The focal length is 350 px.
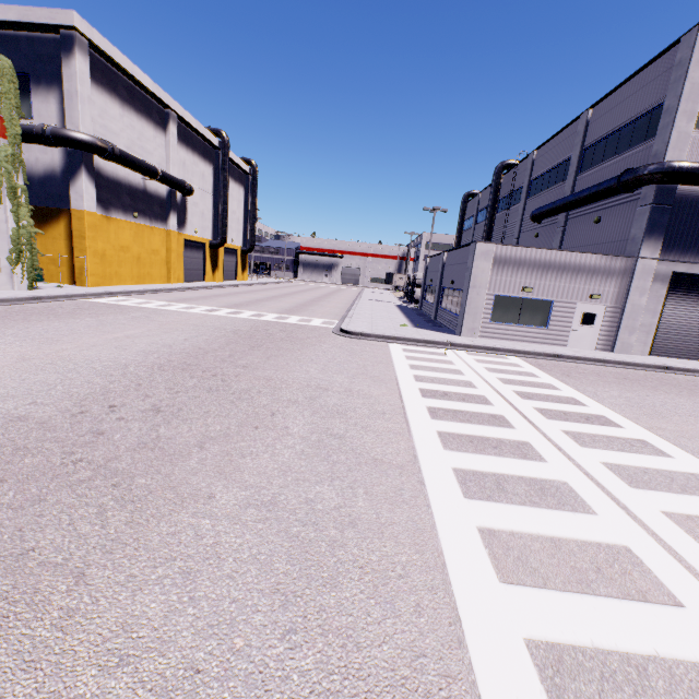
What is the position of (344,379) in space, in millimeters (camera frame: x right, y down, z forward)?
(-140, 857, 9977)

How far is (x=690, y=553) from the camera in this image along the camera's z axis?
4.34 metres

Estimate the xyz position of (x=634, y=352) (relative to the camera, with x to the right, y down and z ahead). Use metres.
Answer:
(15.15, 0.15, 18.61)

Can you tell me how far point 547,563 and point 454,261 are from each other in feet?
68.8

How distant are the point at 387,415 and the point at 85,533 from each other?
5.41 metres

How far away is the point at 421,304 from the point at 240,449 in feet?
100

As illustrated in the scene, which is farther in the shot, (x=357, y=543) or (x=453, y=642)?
(x=357, y=543)

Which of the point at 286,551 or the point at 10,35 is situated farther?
the point at 10,35

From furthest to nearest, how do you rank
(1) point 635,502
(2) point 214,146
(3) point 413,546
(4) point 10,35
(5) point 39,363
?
(2) point 214,146 → (4) point 10,35 → (5) point 39,363 → (1) point 635,502 → (3) point 413,546

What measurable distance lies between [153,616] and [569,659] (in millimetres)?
3496

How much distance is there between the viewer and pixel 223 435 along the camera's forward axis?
6078 mm

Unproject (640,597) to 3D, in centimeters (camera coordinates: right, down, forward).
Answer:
(300, 256, 360)

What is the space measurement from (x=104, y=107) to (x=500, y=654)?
110 ft

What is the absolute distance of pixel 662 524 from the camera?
15.9 ft

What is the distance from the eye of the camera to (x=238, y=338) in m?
14.0

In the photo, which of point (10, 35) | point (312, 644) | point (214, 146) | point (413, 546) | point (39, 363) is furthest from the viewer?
point (214, 146)

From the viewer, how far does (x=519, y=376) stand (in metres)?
12.5

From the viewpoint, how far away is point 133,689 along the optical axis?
2420 millimetres

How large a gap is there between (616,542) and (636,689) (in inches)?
79.1

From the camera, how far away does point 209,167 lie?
39.2 metres

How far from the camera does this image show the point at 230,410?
7137 millimetres

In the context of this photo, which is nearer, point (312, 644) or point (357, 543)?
point (312, 644)

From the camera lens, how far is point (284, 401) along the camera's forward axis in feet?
25.9
